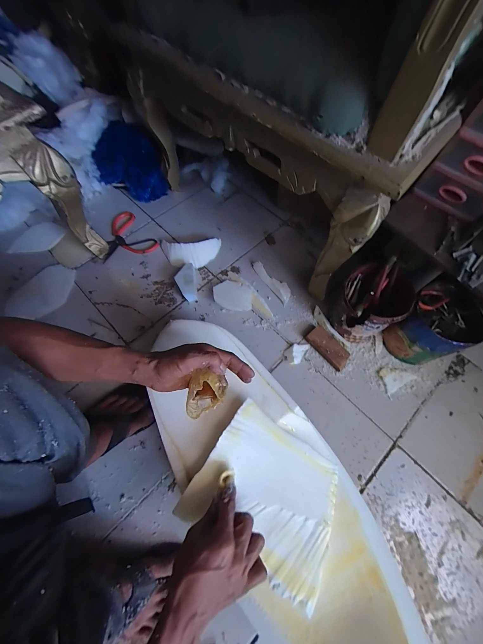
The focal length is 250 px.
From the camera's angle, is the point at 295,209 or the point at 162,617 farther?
the point at 295,209

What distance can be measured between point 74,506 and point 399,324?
739 mm

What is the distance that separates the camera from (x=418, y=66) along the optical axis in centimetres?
27.5

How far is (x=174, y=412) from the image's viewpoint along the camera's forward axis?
1.539 feet

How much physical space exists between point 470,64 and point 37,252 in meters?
1.034

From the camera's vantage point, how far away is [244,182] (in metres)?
0.829

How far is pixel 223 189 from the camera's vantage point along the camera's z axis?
842mm

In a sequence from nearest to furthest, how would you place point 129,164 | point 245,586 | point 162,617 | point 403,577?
point 162,617 → point 245,586 → point 403,577 → point 129,164

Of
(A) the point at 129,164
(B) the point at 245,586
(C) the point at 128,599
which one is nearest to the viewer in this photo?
(B) the point at 245,586

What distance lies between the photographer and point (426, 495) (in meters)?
0.517

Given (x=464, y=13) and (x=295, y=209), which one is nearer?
(x=464, y=13)

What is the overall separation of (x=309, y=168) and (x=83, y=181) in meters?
0.685

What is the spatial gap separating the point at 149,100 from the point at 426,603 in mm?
1159

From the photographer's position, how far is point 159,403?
1.547ft

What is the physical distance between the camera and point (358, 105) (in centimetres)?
33.7

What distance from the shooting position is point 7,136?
40.8 centimetres

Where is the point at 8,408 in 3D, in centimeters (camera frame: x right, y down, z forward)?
(-22.4, 8.2, 24.3)

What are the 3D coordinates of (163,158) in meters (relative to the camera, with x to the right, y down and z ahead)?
(-0.230, -0.484, 0.748)

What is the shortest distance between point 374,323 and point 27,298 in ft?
2.799

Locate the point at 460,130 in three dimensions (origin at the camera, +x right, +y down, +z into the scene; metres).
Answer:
(0.356, -0.310, 0.411)

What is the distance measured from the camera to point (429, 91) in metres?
0.286

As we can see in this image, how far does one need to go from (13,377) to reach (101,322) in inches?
17.74
